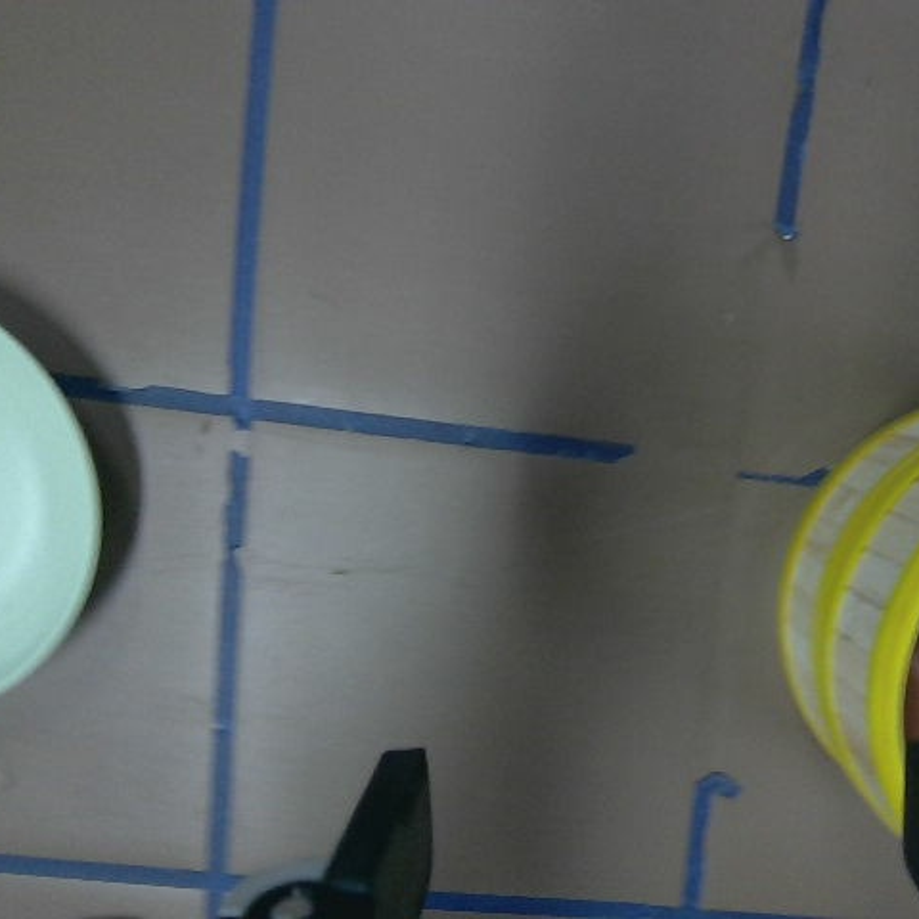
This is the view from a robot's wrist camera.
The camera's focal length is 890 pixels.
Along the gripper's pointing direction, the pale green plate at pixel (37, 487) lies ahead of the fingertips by 9.8 in.
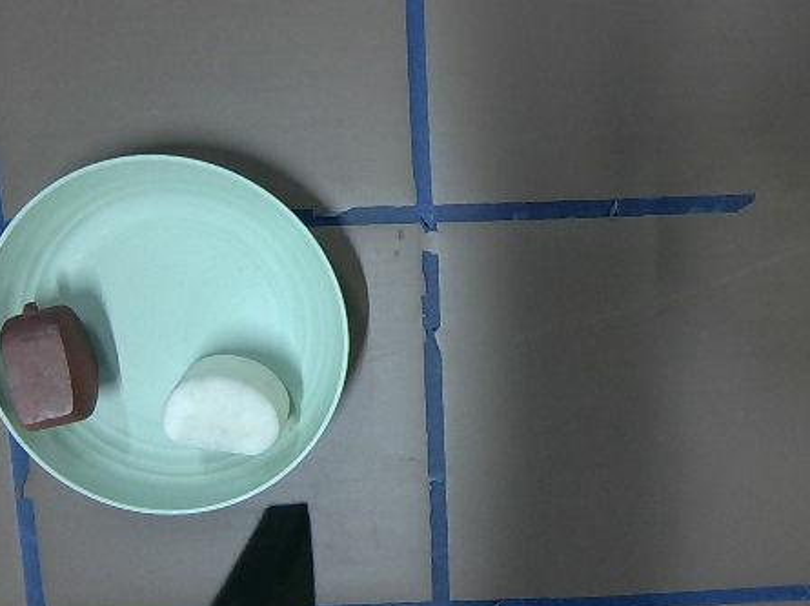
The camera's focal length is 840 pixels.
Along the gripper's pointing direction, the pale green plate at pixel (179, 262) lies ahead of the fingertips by 12.3 in.
